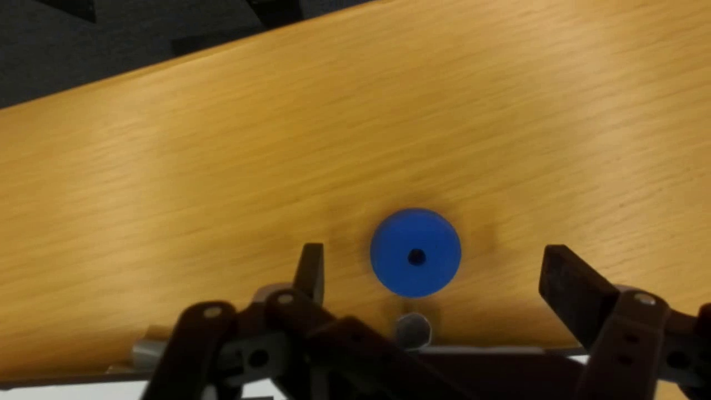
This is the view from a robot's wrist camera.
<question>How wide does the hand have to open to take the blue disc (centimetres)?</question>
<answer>3.8cm.</answer>
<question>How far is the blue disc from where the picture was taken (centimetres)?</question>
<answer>17.0cm.</answer>
